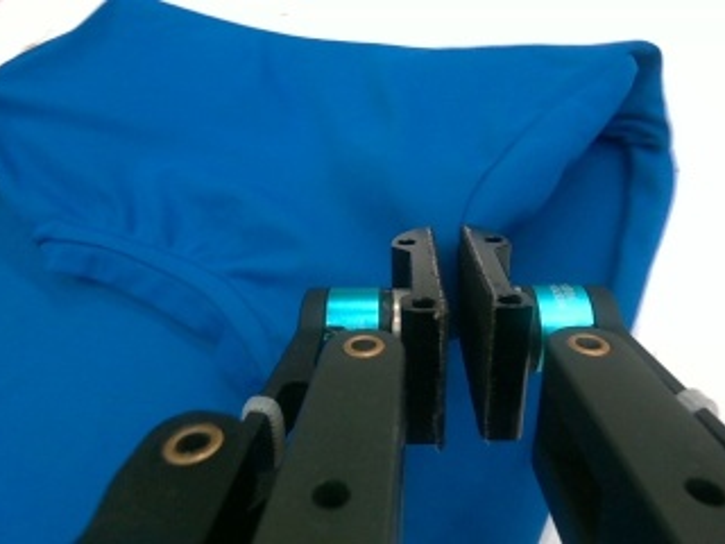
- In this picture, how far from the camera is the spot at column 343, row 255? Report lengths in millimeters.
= 169
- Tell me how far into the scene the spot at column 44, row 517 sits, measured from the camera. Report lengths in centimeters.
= 16.8
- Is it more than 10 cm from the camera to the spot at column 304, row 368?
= No.
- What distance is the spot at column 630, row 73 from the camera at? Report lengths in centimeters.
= 15.9
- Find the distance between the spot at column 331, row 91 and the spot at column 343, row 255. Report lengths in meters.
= 0.079
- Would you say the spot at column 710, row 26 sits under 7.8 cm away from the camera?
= No.
